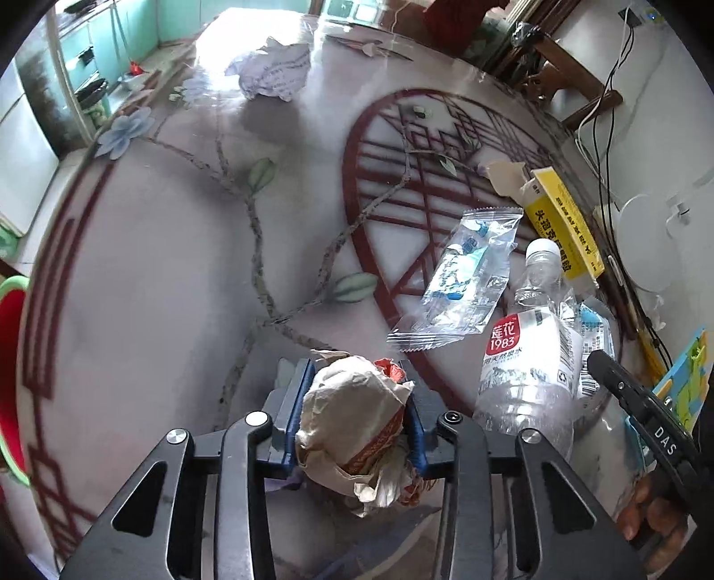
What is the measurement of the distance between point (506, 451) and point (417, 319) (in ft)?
0.31

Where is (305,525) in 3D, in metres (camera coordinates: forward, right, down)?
(0.104, -0.025, 0.122)

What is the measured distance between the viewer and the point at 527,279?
0.16 metres

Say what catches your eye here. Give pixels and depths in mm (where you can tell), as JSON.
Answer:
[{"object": "patterned table", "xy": [155, 267], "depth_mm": 124}, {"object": "bottle", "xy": [531, 349], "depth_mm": 119}, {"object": "crumpled white paper", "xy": [271, 70], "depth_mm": 152}, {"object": "clear wrapper", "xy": [463, 277]}]

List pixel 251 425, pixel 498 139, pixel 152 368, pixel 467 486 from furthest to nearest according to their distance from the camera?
pixel 498 139 → pixel 152 368 → pixel 251 425 → pixel 467 486

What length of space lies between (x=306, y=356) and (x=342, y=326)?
0.03 meters

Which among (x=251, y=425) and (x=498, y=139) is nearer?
(x=251, y=425)

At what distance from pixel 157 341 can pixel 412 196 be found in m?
0.19

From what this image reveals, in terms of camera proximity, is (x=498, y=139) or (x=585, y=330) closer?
(x=585, y=330)

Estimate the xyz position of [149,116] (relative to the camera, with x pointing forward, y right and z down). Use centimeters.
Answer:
(15.0, -17.6, -15.3)

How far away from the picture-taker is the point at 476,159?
0.753 feet

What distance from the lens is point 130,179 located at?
0.434ft

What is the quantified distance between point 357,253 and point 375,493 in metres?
0.12

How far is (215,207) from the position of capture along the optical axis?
144mm

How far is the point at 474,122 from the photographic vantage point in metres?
0.26

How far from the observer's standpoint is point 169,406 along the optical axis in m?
0.11

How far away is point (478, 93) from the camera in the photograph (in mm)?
307

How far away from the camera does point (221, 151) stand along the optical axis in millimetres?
157
